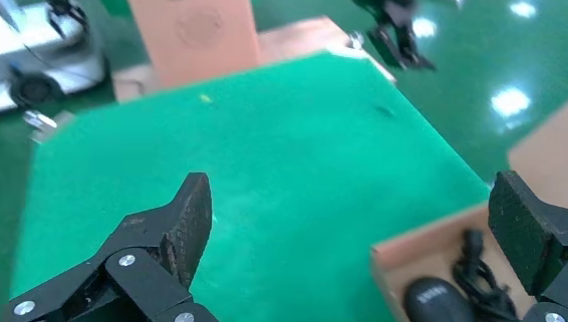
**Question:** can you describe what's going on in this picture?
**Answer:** a black two-fingered gripper is held open over a bright green work surface. there's an open cardboard box with a computer mouse and its cable at the lower right, and more cardboard at the far edge. behind it all is a shiny green floor with some blurry equipment on it.

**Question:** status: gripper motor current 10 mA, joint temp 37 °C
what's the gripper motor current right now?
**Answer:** 10 mA

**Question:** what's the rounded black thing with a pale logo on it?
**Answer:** it looks like a computer mouse.

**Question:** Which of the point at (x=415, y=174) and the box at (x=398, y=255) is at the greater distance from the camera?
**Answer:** point at (x=415, y=174)

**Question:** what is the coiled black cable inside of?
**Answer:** it's in the open cardboard box, next to the mouse.

